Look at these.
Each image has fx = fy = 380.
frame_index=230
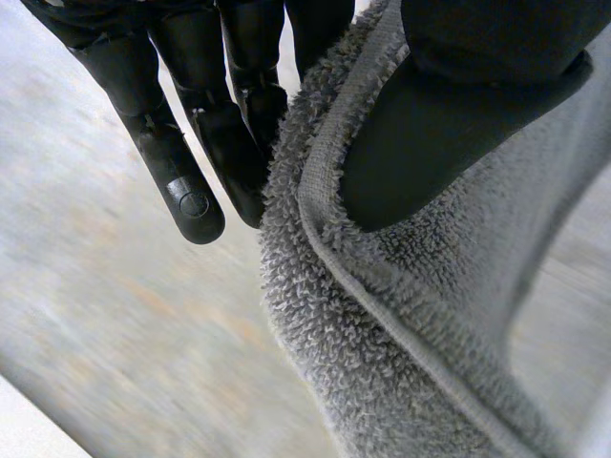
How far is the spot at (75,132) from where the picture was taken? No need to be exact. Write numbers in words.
Sixty-four centimetres.
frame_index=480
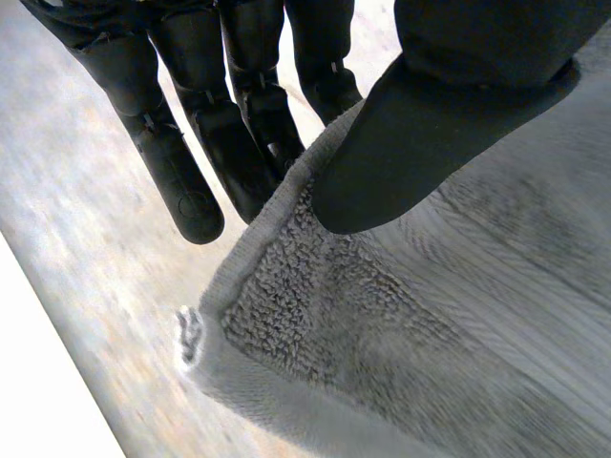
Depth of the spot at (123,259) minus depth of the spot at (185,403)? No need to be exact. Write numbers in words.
Eight centimetres.
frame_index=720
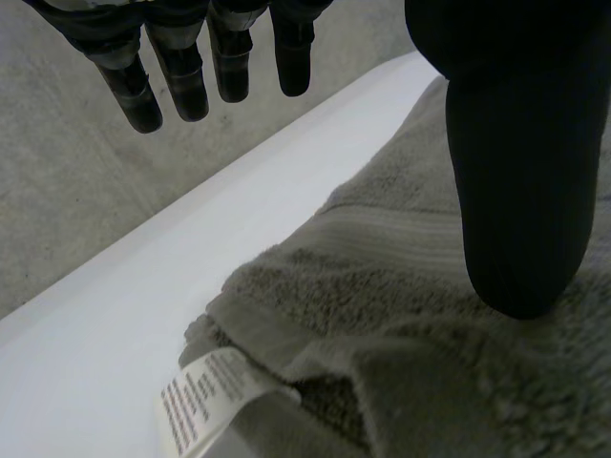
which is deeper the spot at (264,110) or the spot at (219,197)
The spot at (264,110).
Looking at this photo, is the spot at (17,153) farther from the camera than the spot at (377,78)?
No.
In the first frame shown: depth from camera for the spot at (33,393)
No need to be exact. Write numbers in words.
Fifty-five centimetres.
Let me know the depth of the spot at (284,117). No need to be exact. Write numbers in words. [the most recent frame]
Seventy-eight centimetres.
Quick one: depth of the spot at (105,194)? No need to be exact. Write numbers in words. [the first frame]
Sixty-one centimetres.
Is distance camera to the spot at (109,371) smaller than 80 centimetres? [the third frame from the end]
Yes.
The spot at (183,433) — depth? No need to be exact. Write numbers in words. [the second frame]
Fifty-one centimetres.
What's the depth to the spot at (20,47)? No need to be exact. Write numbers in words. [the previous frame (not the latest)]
Seventy-nine centimetres.
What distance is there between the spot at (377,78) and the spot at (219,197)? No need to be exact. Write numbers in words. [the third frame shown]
Forty-three centimetres.
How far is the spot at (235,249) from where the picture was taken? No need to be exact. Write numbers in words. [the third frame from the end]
Fifty-seven centimetres.
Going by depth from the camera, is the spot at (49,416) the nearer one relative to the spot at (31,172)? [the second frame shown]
Yes.
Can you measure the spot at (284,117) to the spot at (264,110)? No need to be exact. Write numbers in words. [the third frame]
Five centimetres.
